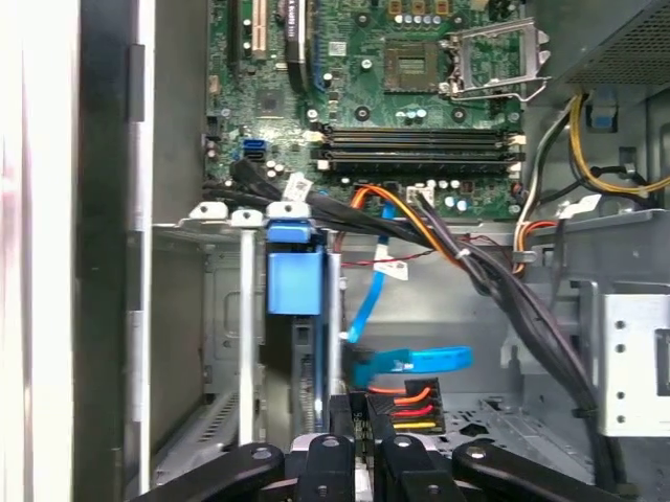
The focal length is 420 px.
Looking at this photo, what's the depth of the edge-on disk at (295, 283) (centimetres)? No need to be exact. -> 18 cm
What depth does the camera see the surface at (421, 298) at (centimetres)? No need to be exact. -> 34 cm
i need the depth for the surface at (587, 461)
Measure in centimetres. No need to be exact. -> 24 cm
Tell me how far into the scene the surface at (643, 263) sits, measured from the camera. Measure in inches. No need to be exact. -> 8 in
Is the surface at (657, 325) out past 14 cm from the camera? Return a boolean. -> True
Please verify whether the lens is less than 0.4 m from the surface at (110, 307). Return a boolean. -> True
